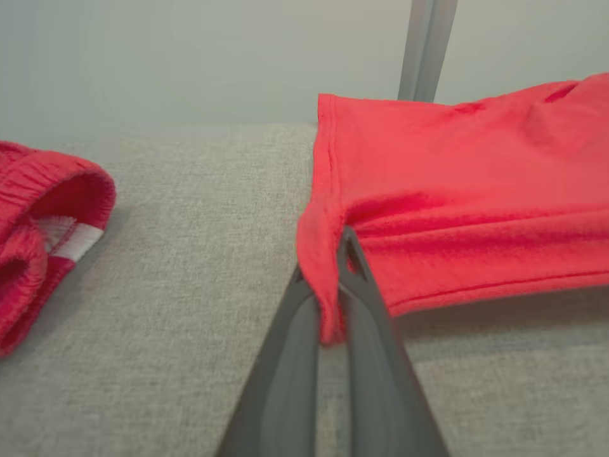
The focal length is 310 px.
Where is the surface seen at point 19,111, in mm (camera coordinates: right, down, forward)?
(-509, -209, 551)

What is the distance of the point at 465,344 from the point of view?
0.119m

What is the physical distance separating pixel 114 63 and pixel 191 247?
19.72 inches

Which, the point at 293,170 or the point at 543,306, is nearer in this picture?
the point at 543,306

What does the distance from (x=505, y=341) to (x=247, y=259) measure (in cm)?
11.9

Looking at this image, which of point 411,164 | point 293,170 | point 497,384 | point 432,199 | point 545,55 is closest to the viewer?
point 497,384

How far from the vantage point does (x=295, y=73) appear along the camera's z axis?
0.516 meters

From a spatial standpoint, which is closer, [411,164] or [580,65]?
[411,164]

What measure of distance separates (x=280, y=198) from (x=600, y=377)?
0.167 m

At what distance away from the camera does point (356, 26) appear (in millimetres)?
466

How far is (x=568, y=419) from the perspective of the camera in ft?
0.324

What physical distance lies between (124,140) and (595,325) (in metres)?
0.327

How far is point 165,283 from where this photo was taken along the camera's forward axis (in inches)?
5.88

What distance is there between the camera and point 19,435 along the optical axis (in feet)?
0.356

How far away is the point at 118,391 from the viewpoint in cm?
11.7

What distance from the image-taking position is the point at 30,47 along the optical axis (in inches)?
18.79

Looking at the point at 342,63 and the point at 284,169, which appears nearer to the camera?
the point at 284,169

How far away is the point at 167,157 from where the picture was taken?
233 millimetres

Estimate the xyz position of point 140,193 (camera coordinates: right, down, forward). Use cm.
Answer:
(-10.3, -2.2, 19.9)

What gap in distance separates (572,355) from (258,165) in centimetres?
19.6

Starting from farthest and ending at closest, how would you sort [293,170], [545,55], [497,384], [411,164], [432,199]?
[545,55] → [293,170] → [411,164] → [432,199] → [497,384]

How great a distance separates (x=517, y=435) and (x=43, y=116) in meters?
0.762

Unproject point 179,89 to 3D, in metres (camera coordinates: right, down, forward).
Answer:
(-0.215, -0.239, 0.533)
